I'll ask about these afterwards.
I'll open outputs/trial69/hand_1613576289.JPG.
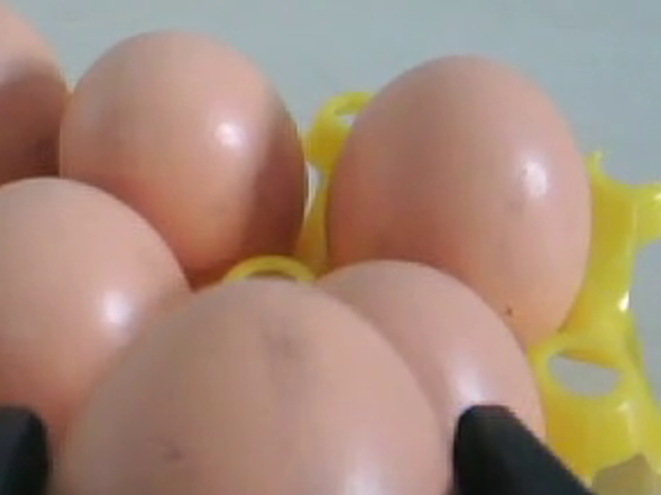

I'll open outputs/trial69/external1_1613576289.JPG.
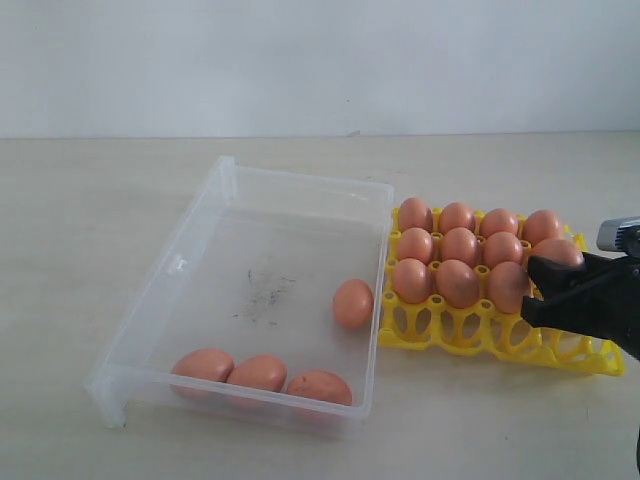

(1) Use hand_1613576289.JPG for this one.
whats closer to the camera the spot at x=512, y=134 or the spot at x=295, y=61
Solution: the spot at x=512, y=134
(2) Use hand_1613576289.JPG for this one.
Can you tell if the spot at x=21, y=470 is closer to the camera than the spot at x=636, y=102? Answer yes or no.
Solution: yes
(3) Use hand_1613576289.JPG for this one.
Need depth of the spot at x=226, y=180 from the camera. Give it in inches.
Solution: about 7.2 inches
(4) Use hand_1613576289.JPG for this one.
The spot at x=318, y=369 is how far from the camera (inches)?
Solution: about 3.9 inches
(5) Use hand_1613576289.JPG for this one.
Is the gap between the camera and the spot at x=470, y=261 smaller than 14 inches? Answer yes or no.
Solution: yes
